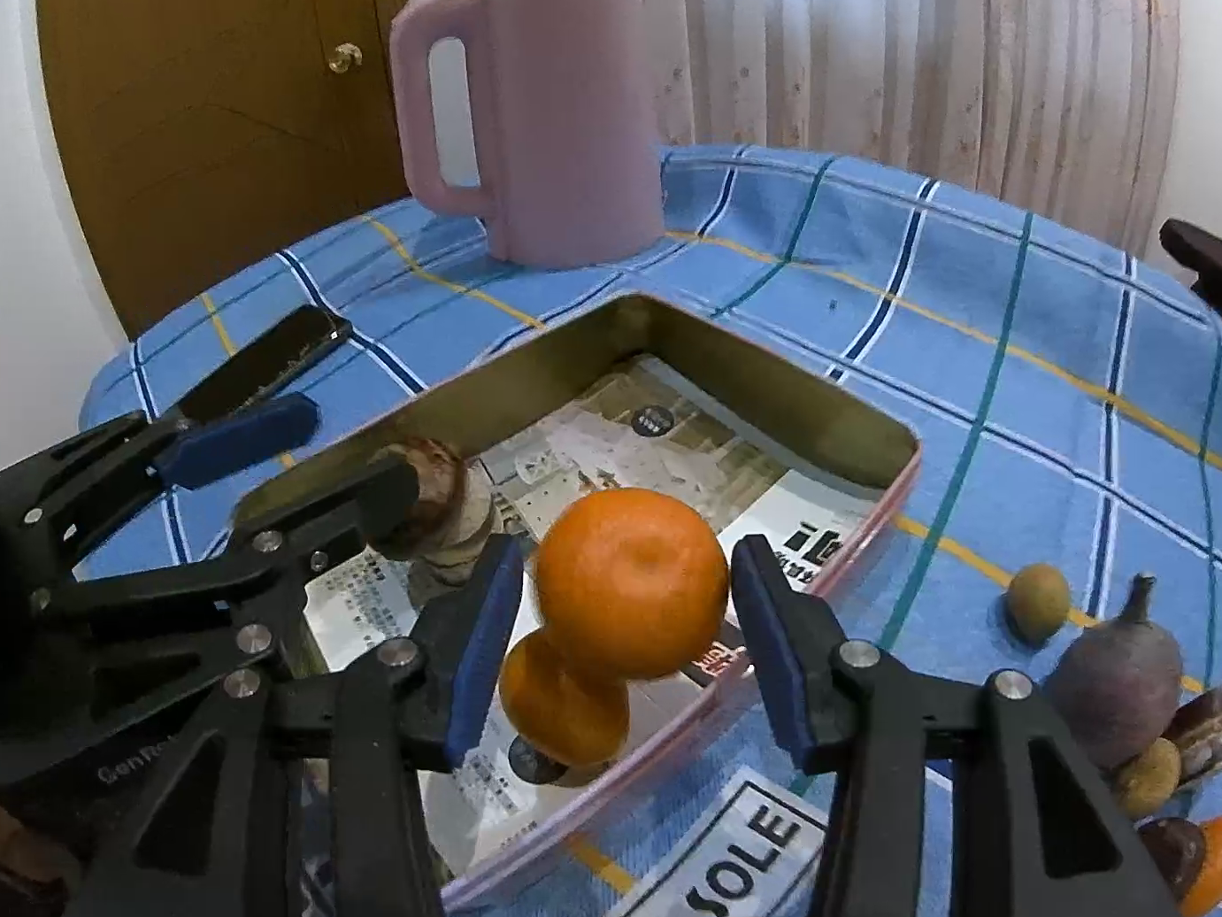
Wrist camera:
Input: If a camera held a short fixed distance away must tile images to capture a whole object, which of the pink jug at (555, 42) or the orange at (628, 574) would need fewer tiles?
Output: The orange.
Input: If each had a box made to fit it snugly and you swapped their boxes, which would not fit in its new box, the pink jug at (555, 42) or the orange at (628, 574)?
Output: The pink jug.
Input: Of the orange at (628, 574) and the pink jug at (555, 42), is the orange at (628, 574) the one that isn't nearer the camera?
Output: No.
